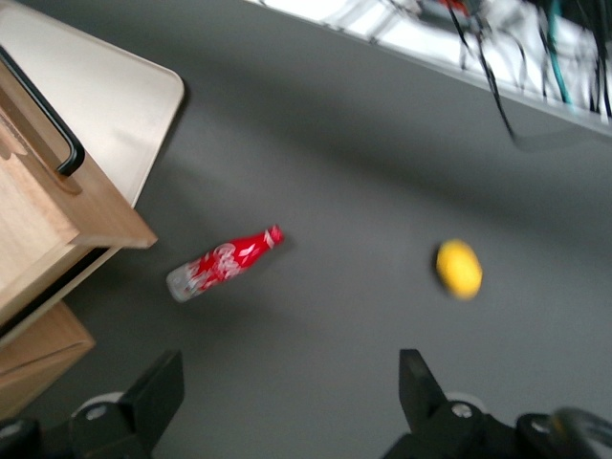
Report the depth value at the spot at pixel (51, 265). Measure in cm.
29.7 centimetres
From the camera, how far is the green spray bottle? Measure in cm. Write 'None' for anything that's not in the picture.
None
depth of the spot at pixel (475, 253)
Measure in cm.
58.3 centimetres
